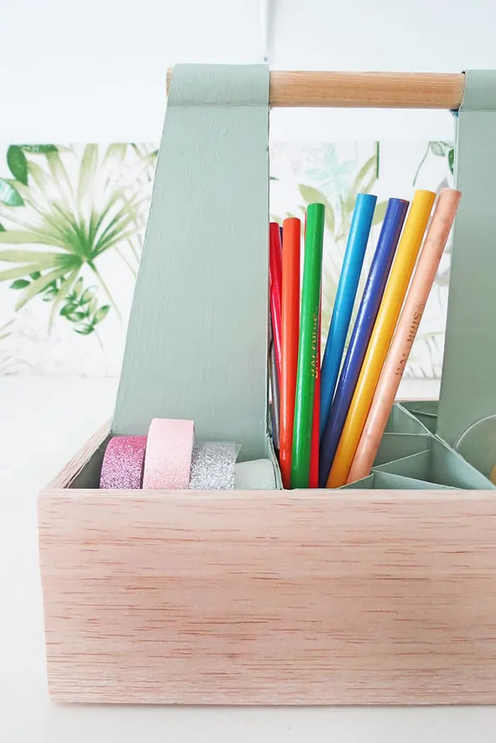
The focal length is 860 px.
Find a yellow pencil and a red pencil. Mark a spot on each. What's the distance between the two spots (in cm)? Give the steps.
Yellow pencil: pixel (380, 333), depth ~ 33.4 cm
Red pencil: pixel (290, 342), depth ~ 34.0 cm
Gap in the image plane ~ 3.5 cm
Depth gap = 34.0 - 33.4 = 0.6 cm
Distance = sqrt(gap in the image plane**2 + depth gap**2) = sqrt(3.5**2 + 0.6**2) = 3.6 cm
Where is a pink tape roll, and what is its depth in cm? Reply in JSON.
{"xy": [168, 455], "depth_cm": 30.8}
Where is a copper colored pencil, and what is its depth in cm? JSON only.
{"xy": [404, 333], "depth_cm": 32.7}
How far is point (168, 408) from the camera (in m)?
0.353
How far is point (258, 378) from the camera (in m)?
0.352
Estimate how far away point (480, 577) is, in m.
0.287
